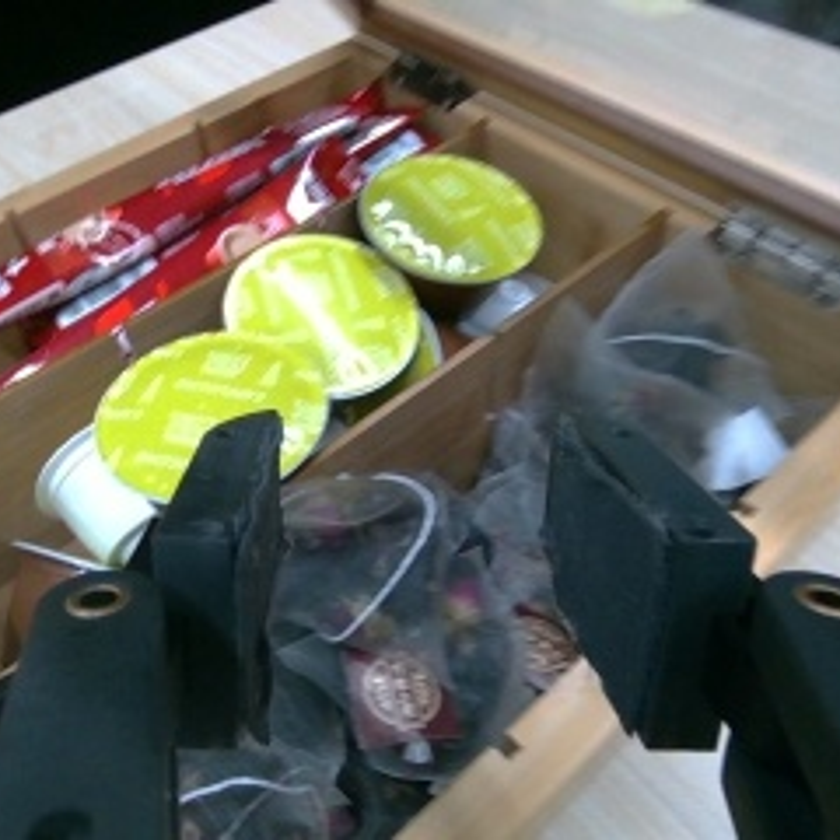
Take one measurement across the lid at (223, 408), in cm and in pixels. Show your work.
Real size ≈ 5.1 cm
Edge pixels: (100, 437), (322, 386)
Size in the image = √((322 − 100)² + (437 − 386)²) = 228 px
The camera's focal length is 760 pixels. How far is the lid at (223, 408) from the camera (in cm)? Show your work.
Distance = focal length × real size / size in the image = 760 × 5.1 / 228 = 17.0 cm
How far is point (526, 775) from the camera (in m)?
0.12
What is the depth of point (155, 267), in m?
0.22
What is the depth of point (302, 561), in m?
0.15
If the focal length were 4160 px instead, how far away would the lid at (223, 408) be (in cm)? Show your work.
Distance = focal length × real size / size in the image = 4160 × 5.1 / 228 = 93.1 cm
